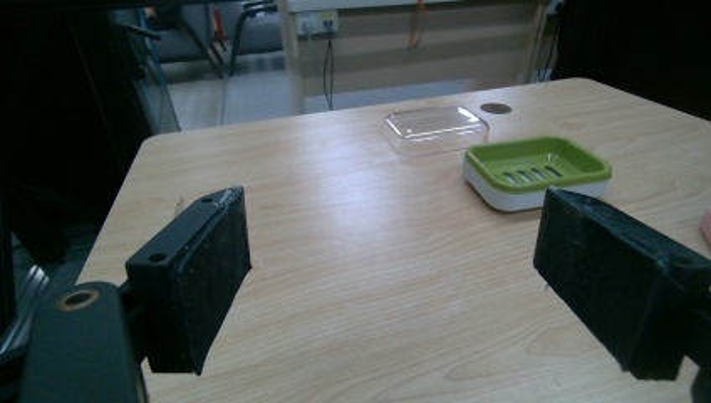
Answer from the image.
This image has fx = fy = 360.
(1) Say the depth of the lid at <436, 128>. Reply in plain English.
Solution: Its depth is about 48.3 cm.
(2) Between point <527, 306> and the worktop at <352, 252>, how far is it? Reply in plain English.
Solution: Roughly 14.5 cm.
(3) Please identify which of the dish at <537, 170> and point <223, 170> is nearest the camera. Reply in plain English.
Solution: the dish at <537, 170>
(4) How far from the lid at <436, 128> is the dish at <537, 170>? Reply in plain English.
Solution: About 14.0 cm, straight-line.
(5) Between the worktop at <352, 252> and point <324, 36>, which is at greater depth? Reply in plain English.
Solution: Point <324, 36> is further.
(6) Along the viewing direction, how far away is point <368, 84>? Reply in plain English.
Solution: I'd estimate 160.2 cm.
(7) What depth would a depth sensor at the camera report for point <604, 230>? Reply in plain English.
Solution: 7.8 cm from the camera.
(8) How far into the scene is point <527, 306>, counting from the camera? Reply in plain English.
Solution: The depth is 26.9 cm.
